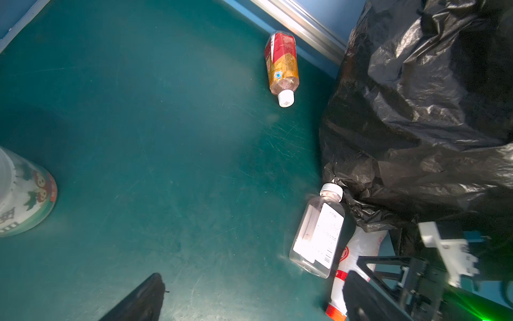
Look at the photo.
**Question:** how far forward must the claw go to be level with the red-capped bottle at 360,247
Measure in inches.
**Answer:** 6.8

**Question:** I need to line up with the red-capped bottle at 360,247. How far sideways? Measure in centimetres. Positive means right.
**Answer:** 20.1

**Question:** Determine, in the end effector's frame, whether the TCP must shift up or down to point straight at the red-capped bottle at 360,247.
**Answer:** down

